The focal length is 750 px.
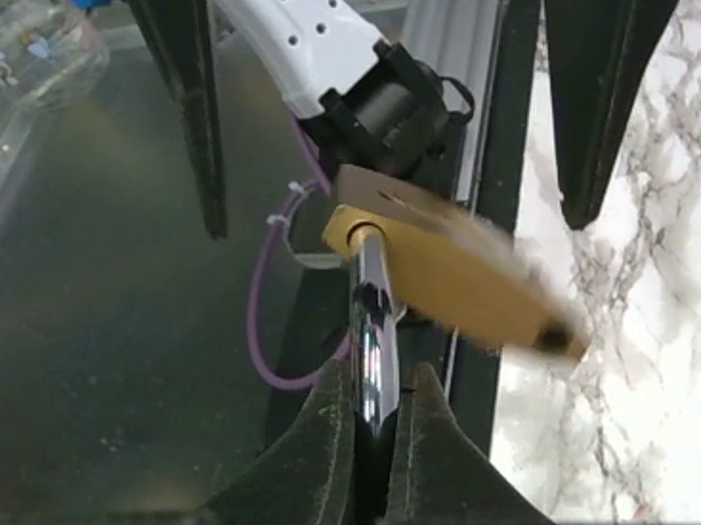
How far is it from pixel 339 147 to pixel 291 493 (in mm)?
406

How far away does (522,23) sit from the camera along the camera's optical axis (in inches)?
26.21

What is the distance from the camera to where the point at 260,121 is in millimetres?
712

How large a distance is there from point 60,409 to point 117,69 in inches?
16.13

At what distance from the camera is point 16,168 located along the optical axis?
81.4 centimetres

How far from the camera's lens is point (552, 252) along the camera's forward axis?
1.708 ft

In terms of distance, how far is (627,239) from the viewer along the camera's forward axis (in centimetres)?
50.4

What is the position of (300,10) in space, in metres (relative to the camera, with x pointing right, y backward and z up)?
(-0.028, -0.448, 0.148)

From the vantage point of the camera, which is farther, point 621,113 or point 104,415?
point 104,415

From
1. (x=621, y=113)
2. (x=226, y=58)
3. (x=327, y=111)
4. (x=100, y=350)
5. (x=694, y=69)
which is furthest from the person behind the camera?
(x=226, y=58)

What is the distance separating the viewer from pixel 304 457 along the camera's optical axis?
0.10 metres

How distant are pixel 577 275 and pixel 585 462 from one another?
13.2 cm

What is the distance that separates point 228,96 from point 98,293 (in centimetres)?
22.9

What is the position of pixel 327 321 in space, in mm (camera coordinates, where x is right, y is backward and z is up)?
(-16, -556, -44)

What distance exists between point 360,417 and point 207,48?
8.2cm

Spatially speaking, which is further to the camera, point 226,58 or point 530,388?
point 226,58

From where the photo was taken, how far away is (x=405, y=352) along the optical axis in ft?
1.71

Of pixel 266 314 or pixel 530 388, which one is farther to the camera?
pixel 266 314

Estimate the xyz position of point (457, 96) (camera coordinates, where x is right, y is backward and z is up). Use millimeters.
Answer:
(91, -630, 140)

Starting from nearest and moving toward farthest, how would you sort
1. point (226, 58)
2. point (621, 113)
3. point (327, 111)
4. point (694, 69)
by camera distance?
point (621, 113) → point (327, 111) → point (694, 69) → point (226, 58)

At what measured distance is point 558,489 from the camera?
43.0cm

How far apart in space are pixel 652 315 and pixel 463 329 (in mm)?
346

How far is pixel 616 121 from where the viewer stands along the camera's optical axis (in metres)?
0.17
